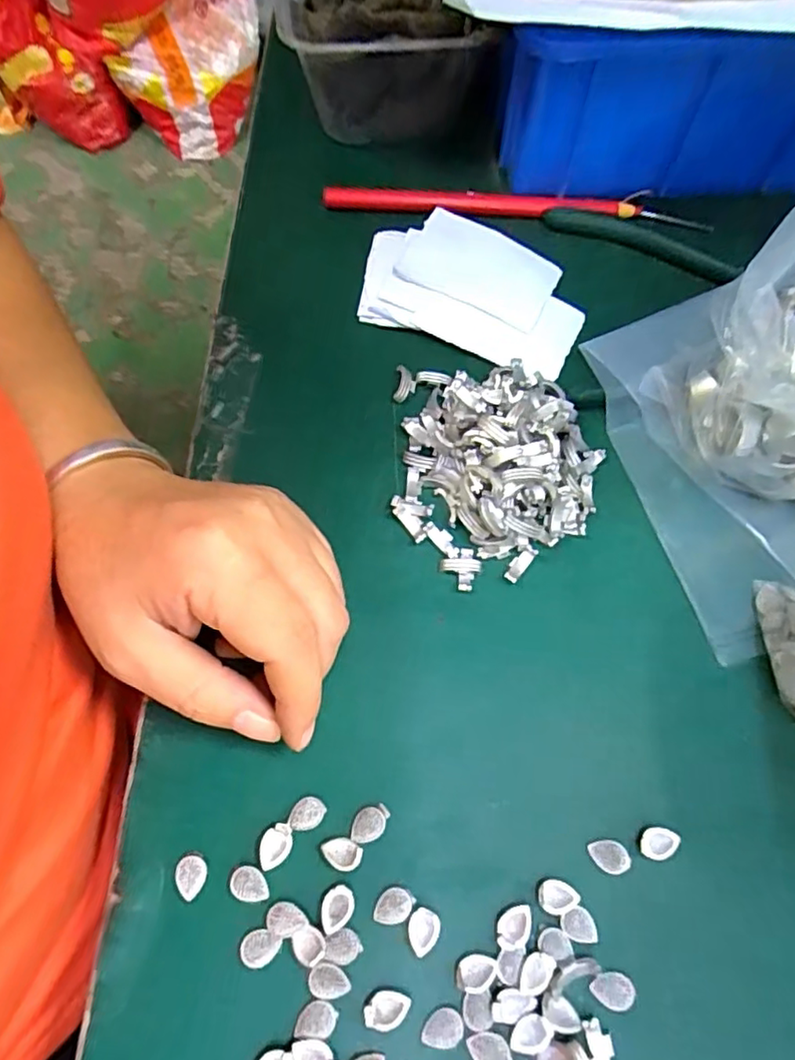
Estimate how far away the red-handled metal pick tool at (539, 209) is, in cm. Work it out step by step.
Opposite edges: (321, 201), (699, 223)
Actual size parallel to the image plane ≈ 19.5 cm
Size in pixels = sqrt((699 - 321)^2 + (223 - 201)^2) = 379 px
Focal length ≈ 620 px
Distance from the camera = focal length * actual size / size in pixels = 620 * 19.5 / 379 = 31.9 cm
